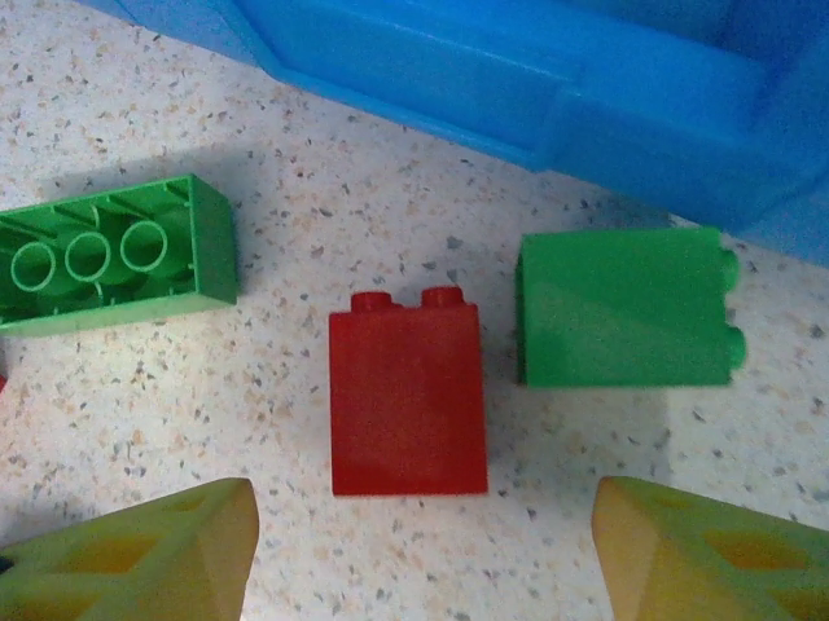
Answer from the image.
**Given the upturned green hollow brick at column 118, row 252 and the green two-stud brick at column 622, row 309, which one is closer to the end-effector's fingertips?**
the green two-stud brick

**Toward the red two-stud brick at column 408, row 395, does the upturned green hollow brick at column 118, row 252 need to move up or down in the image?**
down

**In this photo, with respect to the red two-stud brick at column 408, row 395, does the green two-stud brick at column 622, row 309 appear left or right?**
right

